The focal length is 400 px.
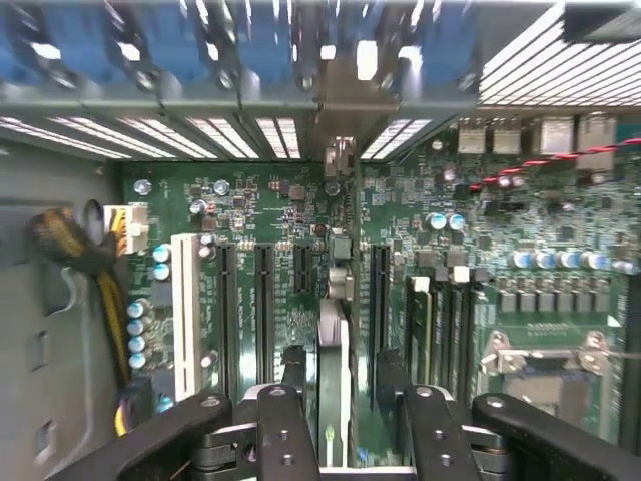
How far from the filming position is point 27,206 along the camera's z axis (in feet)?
0.480

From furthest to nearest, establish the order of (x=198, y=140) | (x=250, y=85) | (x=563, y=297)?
(x=563, y=297)
(x=198, y=140)
(x=250, y=85)

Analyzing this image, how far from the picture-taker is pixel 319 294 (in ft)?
0.697

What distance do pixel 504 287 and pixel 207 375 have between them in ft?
0.553

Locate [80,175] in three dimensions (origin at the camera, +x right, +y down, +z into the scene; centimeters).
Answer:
(-10.9, -3.2, 17.9)

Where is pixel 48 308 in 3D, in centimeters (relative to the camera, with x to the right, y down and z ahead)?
(-11.0, 2.5, 15.9)

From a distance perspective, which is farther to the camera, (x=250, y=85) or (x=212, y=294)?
(x=212, y=294)

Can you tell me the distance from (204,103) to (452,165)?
14.6 cm

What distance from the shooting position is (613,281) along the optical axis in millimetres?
216

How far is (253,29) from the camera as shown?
8.2cm

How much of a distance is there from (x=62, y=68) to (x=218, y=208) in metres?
0.117

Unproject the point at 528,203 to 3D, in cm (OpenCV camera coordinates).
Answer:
(11.3, -2.2, 21.2)

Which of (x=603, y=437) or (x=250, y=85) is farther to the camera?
(x=603, y=437)

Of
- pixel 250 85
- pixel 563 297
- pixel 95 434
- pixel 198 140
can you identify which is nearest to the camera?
pixel 250 85

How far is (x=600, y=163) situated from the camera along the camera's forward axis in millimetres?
183

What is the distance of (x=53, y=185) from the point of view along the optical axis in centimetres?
16.0

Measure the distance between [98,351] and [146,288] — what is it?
38mm

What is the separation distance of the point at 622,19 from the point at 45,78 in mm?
124

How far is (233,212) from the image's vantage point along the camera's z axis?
0.209 metres

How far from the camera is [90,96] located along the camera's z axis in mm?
99

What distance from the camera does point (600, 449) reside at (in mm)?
81

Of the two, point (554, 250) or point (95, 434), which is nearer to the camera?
point (95, 434)

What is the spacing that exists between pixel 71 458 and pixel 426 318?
0.562ft
